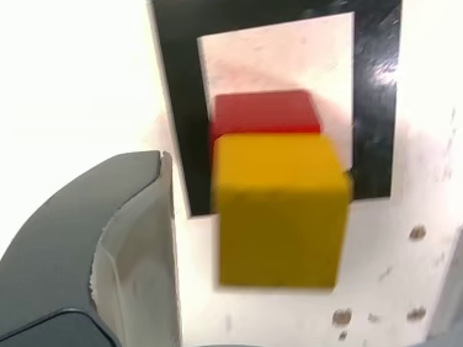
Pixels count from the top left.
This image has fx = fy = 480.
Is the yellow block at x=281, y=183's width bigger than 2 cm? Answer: yep
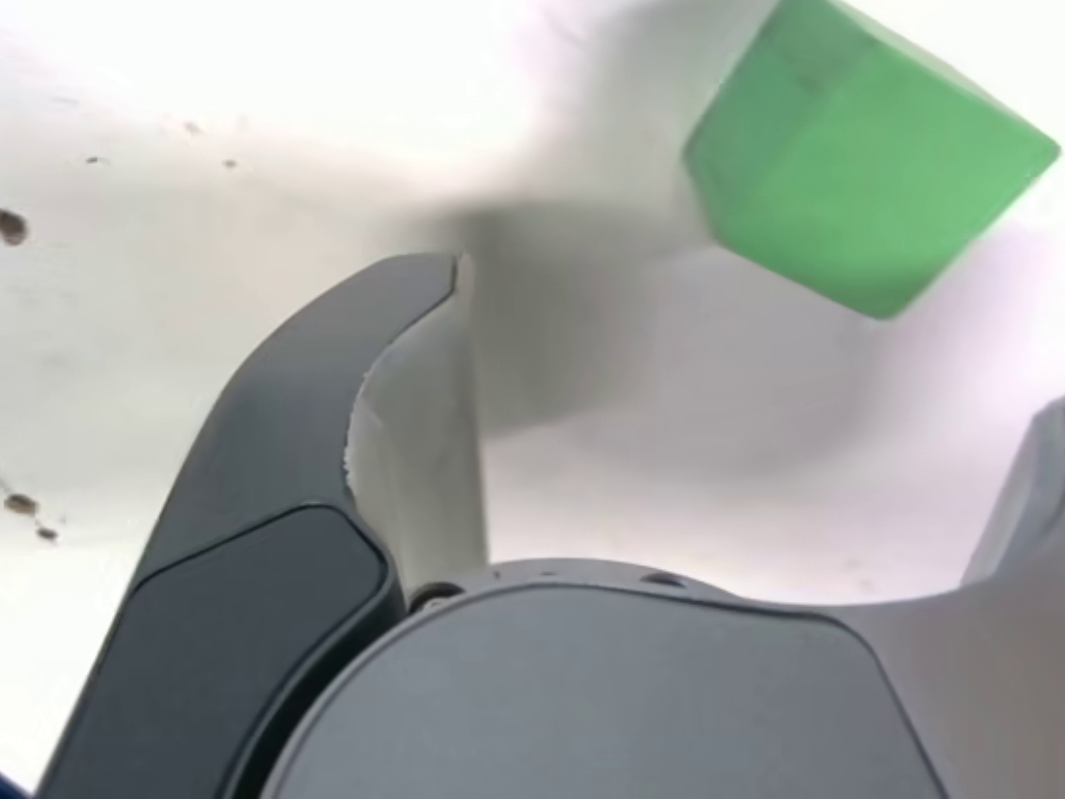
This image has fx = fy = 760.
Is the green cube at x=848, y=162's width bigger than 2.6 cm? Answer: yep
